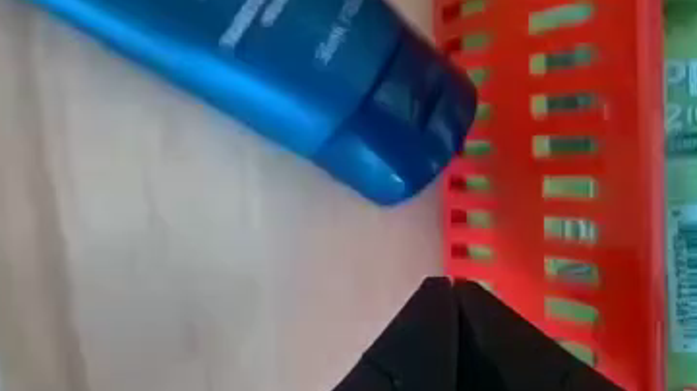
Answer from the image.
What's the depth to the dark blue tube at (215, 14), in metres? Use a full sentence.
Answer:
The depth of the dark blue tube at (215, 14) is 0.088 m.
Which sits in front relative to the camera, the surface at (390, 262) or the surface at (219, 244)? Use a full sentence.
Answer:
For the surface at (390, 262) versus the surface at (219, 244), closer to the camera is the surface at (219, 244).
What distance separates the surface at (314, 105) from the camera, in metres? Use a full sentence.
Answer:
The surface at (314, 105) is at a depth of 0.093 m.
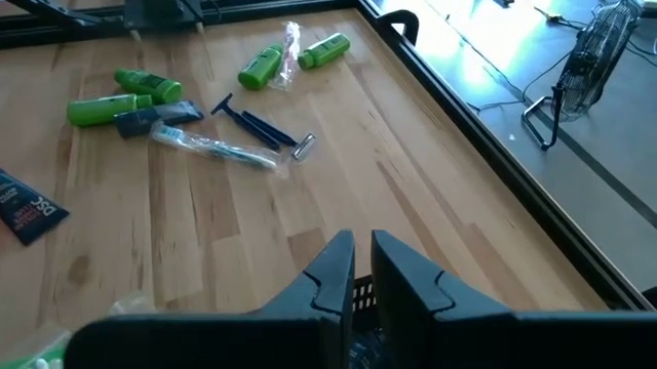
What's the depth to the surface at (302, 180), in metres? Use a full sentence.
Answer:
The depth of the surface at (302, 180) is 0.395 m.
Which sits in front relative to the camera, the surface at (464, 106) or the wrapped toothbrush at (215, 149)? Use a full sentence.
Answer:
For the surface at (464, 106) versus the wrapped toothbrush at (215, 149), closer to the camera is the wrapped toothbrush at (215, 149).
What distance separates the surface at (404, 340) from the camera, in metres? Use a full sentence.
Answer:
The surface at (404, 340) is at a depth of 0.073 m.
